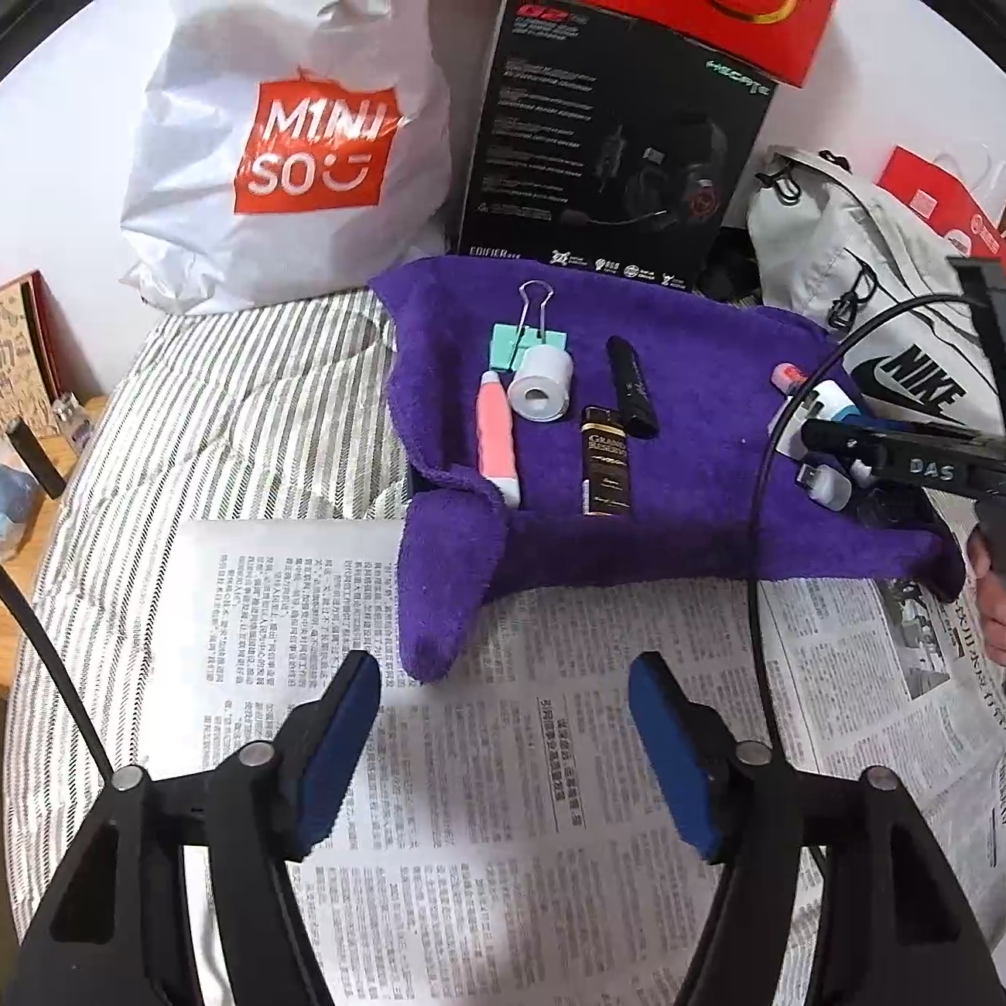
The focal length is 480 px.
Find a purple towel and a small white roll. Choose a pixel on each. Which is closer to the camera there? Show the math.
Purple towel: at (707, 357), depth ~ 30.7 cm
Small white roll: at (540, 389), depth ~ 22.2 cm
Comparison: 22.2 < 30.7
Closer to the camera: small white roll
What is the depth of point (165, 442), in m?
0.202
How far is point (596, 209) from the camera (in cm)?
29.3
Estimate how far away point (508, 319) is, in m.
0.281
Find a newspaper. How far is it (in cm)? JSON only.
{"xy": [505, 857], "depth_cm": 13.3}
